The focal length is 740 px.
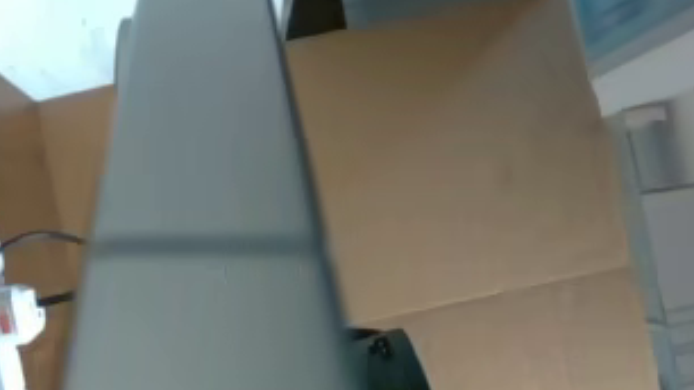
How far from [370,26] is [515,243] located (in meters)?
0.390

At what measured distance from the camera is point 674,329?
3.609 metres

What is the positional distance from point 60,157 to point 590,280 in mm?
783

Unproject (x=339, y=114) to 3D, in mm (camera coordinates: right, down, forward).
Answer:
(-17, -118, 1126)

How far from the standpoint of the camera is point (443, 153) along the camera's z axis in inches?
44.29

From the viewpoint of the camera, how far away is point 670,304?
11.904 feet

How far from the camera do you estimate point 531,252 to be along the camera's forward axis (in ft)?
3.629

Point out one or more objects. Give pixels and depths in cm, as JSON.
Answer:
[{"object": "cardboard box", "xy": [472, 143], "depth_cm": 113.2}]

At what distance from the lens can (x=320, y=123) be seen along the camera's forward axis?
1122 millimetres

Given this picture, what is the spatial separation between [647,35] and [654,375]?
178.8cm

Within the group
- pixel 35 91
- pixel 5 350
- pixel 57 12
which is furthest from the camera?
pixel 35 91

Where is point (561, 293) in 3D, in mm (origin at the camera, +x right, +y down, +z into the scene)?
(298, 143, 1098)

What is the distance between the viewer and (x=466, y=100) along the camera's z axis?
3.755 feet

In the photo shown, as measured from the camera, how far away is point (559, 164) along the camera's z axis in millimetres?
1135

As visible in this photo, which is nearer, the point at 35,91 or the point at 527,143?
the point at 35,91

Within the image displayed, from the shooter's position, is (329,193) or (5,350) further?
(329,193)

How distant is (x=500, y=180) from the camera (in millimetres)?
1124

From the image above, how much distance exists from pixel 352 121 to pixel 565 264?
0.368 metres
